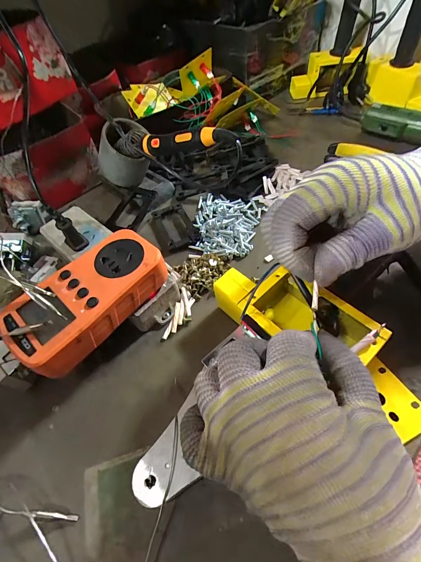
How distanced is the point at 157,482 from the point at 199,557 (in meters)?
0.050

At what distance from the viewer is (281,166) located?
401mm

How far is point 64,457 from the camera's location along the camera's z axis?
8.15 inches

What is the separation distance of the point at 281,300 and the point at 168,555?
0.204m

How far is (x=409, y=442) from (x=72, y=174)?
456 mm

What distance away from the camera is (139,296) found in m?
0.230

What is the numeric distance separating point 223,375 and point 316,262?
3.54 inches

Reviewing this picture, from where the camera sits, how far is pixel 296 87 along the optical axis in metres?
0.537

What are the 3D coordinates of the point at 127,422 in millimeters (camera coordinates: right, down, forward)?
(-66, 113, 219)

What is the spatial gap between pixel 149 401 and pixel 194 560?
0.101 meters

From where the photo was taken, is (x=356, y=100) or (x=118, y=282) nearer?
(x=118, y=282)

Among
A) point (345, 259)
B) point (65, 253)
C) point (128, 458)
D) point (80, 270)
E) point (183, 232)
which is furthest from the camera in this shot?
point (183, 232)

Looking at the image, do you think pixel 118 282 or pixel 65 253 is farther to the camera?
pixel 65 253

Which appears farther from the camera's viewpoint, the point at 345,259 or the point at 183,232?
the point at 183,232

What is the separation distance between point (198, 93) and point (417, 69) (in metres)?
0.370

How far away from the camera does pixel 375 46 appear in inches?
18.51

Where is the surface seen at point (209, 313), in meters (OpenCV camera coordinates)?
(-0.001, 0.032, 0.271)

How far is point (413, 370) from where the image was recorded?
22.2cm

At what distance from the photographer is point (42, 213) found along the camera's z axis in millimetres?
350

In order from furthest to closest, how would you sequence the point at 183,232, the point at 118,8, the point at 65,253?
1. the point at 118,8
2. the point at 183,232
3. the point at 65,253

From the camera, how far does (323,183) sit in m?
0.163

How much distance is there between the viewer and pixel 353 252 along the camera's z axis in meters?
0.169

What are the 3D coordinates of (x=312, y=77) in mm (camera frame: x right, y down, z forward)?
(196, -392, 527)
